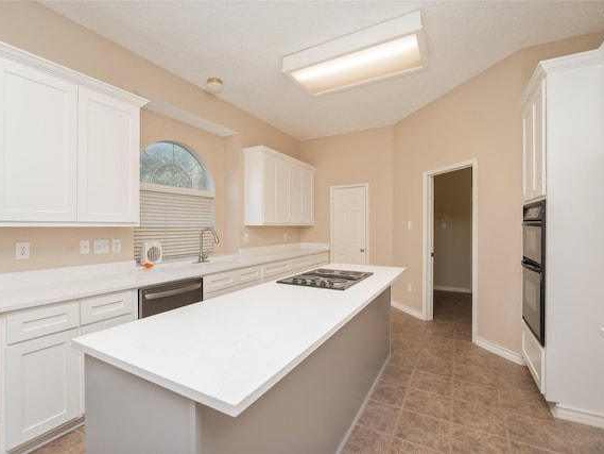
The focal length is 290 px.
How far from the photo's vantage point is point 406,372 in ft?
8.58

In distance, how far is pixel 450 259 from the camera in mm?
5798

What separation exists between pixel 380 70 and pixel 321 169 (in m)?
2.73

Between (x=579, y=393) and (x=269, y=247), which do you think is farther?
(x=269, y=247)

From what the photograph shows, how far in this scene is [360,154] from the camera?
4.97 metres

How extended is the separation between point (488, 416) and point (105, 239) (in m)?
3.24

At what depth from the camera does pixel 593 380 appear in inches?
75.0

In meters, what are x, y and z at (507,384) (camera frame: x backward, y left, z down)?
(-2.41, -1.71, 1.31)

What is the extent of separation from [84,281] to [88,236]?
0.38 metres

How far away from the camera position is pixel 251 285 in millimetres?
3370

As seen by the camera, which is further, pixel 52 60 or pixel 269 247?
pixel 269 247

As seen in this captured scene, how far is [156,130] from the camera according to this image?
314cm

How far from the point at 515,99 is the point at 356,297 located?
2.59 m

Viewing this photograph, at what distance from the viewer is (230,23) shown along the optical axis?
232cm

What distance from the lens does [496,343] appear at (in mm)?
2982

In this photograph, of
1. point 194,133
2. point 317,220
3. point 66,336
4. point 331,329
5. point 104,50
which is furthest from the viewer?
point 317,220

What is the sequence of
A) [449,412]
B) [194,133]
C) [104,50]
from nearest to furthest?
[449,412] < [104,50] < [194,133]

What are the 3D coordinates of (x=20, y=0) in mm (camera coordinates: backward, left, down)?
(-1972, 1938, -1559)

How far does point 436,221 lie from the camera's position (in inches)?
232

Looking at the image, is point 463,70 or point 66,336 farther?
point 463,70

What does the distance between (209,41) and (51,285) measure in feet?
7.61

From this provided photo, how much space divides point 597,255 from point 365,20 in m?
2.34

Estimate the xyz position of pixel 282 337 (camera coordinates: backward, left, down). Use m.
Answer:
(-1.11, 0.07, 0.43)
